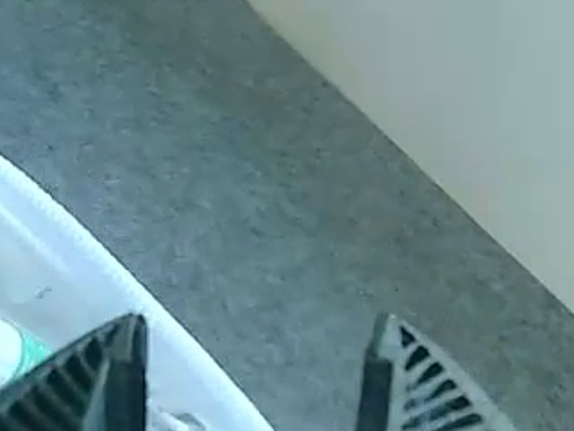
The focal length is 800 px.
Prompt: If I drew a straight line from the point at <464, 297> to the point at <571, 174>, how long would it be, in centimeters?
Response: They're about 9.4 cm apart.

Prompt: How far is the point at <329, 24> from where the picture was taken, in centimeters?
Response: I'd estimate 59.4 cm.

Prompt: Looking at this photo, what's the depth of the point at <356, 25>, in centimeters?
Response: Roughly 57.6 cm.

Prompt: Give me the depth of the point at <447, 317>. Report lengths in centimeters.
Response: Somewhere near 45.1 cm.

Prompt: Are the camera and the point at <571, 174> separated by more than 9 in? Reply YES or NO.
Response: YES

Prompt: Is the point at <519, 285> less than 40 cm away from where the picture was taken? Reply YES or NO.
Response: NO

